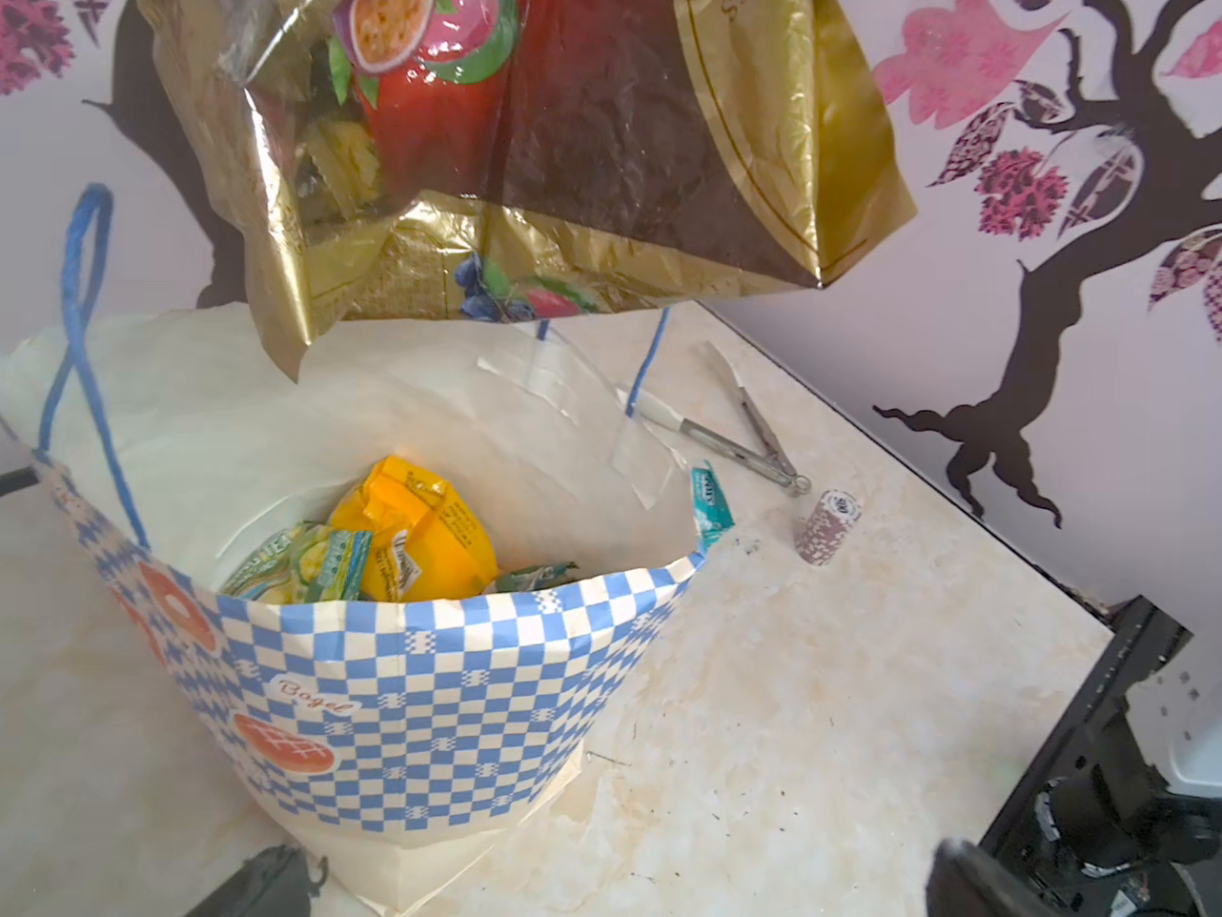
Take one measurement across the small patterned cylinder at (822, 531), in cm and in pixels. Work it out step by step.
Physical size ≈ 7.7 cm
Edge pixels: (804, 559), (849, 493)
Size in the image = √((849 - 804)² + (559 - 493)²) = 80 px
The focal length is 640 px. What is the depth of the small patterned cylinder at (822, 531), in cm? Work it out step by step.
Depth = focal length × physical size / size in the image = 640 × 7.7 / 80 = 61.6 cm
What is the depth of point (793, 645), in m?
0.595
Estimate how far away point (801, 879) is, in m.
0.468
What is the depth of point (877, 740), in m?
0.549
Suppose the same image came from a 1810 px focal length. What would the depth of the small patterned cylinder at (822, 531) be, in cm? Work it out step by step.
Depth = focal length × physical size / size in the image = 1810 × 7.7 / 80 = 174.2 cm
